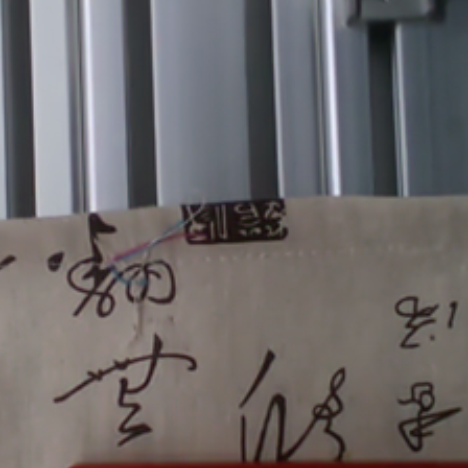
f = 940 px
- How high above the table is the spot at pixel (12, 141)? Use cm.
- around 0.0 centimeters
